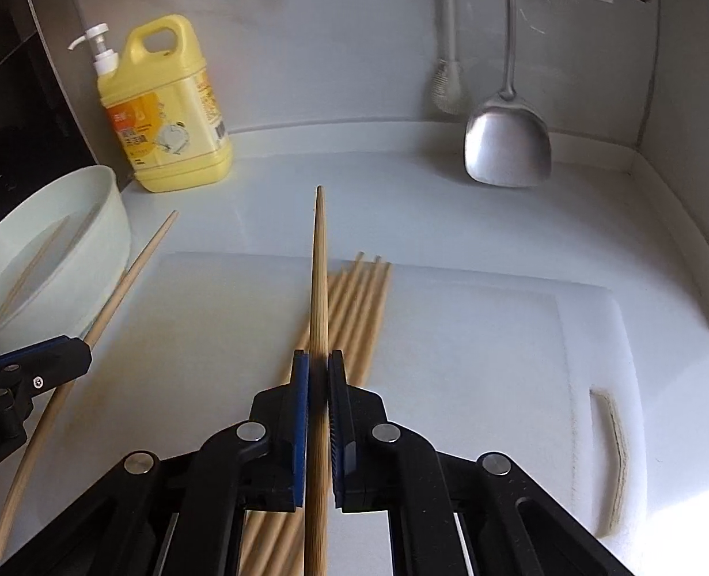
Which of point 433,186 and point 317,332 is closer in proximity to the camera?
point 317,332

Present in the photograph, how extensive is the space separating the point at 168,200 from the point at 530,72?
0.47 meters

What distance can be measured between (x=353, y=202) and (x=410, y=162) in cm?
10.0

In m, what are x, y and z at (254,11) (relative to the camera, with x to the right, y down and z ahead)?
(-0.103, -0.313, 0.298)

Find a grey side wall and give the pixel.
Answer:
(700, 176)

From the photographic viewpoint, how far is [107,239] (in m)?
0.27

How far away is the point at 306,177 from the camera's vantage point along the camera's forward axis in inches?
15.17

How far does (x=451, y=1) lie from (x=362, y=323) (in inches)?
12.97

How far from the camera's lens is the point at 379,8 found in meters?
0.29

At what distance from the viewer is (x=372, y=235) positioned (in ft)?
1.00

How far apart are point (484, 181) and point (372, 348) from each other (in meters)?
0.23

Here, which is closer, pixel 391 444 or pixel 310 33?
pixel 391 444

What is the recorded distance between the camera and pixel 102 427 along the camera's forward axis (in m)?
0.19

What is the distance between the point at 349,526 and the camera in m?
0.15

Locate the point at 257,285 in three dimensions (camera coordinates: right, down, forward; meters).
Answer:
(-0.074, -0.001, 0.265)

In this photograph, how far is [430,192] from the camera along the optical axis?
0.34 m

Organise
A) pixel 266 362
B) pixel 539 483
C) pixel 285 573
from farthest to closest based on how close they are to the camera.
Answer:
pixel 266 362
pixel 539 483
pixel 285 573

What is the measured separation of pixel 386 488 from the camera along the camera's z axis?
0.215ft
